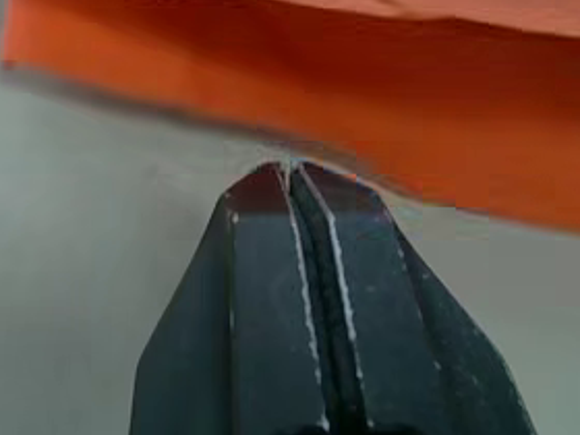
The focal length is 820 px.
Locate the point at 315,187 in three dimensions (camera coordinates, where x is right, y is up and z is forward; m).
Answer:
(0.002, 0.003, 0.081)

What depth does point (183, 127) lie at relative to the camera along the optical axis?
0.413ft

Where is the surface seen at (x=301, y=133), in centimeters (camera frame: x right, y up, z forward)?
(0.2, 1.3, 12.1)

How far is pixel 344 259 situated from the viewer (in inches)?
2.77

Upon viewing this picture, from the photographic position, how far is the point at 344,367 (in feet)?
0.21

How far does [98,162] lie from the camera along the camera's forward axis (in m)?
0.12

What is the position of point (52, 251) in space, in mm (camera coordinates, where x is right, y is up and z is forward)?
(-33, -5, 113)

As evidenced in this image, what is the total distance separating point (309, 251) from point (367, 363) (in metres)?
0.01

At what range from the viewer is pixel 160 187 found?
0.394 ft

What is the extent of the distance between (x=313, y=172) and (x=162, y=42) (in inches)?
1.98

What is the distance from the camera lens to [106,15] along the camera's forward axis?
0.12m

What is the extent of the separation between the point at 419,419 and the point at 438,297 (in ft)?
0.04

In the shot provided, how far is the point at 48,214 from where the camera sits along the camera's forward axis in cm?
11.6

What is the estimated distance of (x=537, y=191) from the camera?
0.407 ft

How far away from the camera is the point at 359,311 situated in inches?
2.63

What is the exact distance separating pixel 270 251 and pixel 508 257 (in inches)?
2.43
